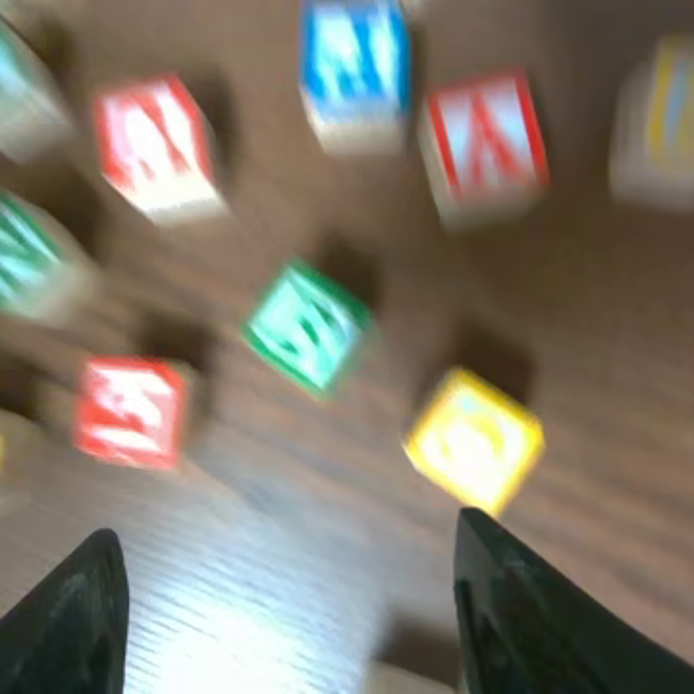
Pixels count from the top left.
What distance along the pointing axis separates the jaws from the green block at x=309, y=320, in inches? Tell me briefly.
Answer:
It's 4.1 inches.
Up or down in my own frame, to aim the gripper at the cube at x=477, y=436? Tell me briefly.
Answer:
You'd move down.
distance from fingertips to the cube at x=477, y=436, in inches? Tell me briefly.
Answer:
4.1 inches, roughly.
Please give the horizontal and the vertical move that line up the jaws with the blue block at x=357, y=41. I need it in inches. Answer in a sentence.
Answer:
The move is 1.0 inches to the right and 3.0 inches up.
